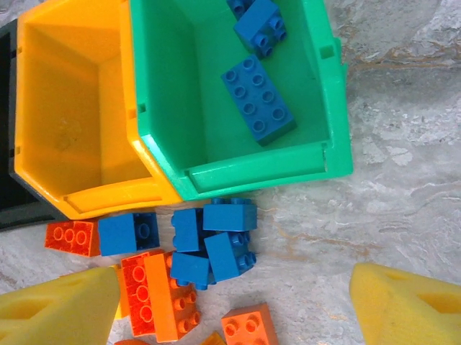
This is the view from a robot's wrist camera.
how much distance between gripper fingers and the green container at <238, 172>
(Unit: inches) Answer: 4.0 in.
